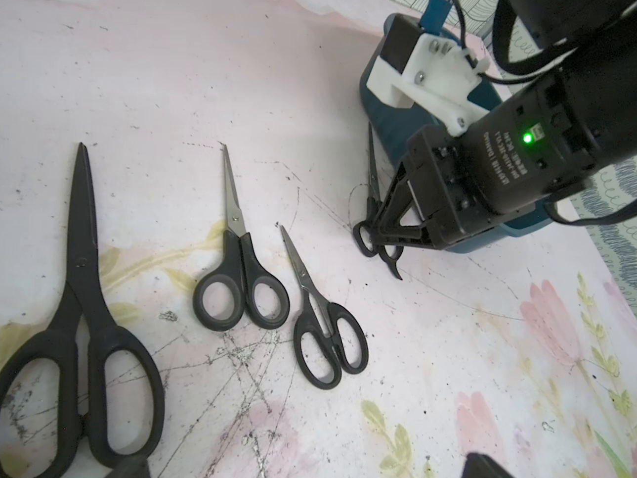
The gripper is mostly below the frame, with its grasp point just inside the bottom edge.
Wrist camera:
left or right of the jaws: the small thin-looped scissors @ 323,321
Right.

If the hand keeps moving straight where it points, how far until the fingertips are level with the small grey-lined scissors @ 239,265? Round it.
14 centimetres.

Estimate how far from the lens the small thin-looped scissors @ 323,321 is. Round it.
25 centimetres.

Does the small grey-lined scissors @ 239,265 appear on the left or right relative to the tool tip?
Left.

Is the large black scissors @ 78,317 right of the gripper or left of it?
Left.

how far do I still have to push forward to be even with the large black scissors @ 78,317
Round it.
8 centimetres.

